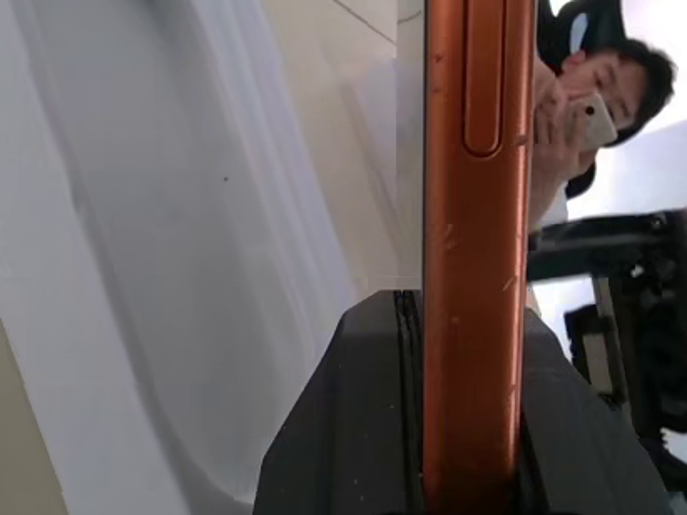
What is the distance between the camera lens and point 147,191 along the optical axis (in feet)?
0.491

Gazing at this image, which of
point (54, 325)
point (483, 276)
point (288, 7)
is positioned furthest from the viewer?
point (288, 7)

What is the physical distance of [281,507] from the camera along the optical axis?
59 mm

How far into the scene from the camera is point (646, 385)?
0.193 metres

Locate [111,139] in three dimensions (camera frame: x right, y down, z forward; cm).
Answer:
(-5.0, -2.5, 14.2)

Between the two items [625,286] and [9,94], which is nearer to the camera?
[9,94]

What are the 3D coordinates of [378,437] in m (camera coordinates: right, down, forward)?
(0.003, 0.017, 0.064)

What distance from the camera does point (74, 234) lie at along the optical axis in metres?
0.118

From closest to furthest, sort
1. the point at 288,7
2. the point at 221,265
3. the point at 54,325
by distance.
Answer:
the point at 54,325 → the point at 221,265 → the point at 288,7

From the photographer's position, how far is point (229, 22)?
8.22 inches

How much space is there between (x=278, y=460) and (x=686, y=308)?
0.156 m

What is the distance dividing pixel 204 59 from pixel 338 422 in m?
0.147

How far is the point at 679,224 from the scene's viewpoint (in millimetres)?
190

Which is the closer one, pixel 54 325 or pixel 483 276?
pixel 483 276

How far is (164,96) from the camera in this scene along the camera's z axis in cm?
16.7

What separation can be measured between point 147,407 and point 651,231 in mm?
146

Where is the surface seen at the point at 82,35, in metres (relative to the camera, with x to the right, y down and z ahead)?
(-0.056, -0.048, 0.143)

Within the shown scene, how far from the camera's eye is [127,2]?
163mm

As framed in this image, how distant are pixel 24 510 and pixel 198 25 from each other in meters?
0.139

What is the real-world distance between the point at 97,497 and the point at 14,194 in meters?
0.052

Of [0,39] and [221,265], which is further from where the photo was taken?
[221,265]

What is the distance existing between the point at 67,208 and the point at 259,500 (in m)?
0.078

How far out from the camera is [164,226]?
15.2 centimetres
